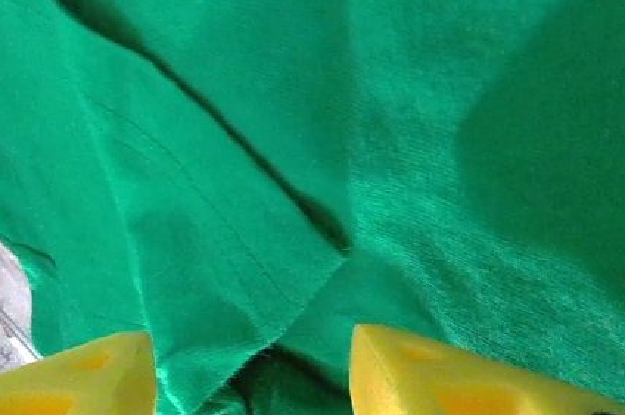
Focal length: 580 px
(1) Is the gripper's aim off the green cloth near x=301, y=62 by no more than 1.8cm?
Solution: No
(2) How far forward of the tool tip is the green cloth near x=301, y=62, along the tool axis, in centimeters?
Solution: 2.0cm
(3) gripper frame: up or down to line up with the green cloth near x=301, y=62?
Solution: Up
